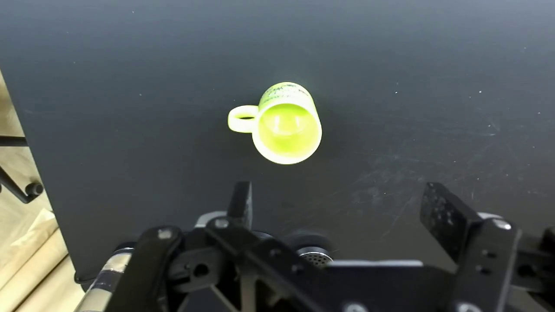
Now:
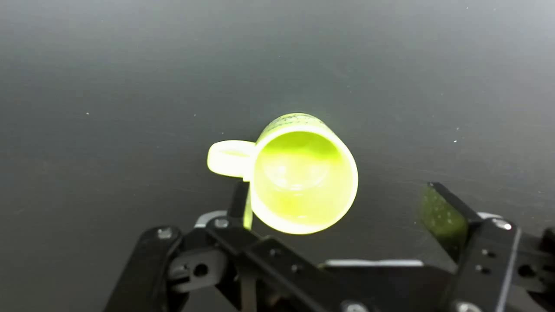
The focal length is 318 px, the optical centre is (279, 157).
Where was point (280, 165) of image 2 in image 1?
[275, 118]
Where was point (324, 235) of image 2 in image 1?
[309, 162]
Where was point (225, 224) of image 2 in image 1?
on the gripper
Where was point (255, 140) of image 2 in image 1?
[257, 104]
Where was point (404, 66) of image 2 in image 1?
[356, 43]
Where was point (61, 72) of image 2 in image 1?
[119, 66]
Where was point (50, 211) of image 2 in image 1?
[123, 160]
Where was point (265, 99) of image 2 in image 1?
[261, 74]
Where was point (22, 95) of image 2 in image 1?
[95, 84]
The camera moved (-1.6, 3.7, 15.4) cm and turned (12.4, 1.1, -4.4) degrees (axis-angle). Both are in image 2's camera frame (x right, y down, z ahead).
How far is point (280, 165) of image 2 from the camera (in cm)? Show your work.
Match in image 1: (275, 118)
Lens distortion: small
With the camera's turn undone = (275, 118) rotated by (-12.4, -1.1, 4.4) degrees = (269, 187)
Parallax in y = 187 - 165 = 22 px
Pixels from centre = 187 - 157 = 30 px
Depth = (focal length * move down - pixels from centre * move ahead) / parallax = (318 * 3.7 - 30 * 15.4) / 22 = (1176.6 - 462) / 22 = 714.6 / 22 = 32.5 cm
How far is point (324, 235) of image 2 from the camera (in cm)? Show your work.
Match in image 1: (309, 162)
Lens distortion: small
With the camera's turn undone = (309, 162) rotated by (-12.4, -1.1, 4.4) degrees = (300, 234)
Parallax in x = 300 - 324 = -24 px
Pixels from centre = 300 - 279 = 21 px
Depth = (focal length * move right - pixels from centre * move ahead) / parallax = (318 * (-1.6) - 21 * 15.4) / (-24) = (-508.8 - 323.4) / (-24) = -832.2 / (-24) = 34.7 cm
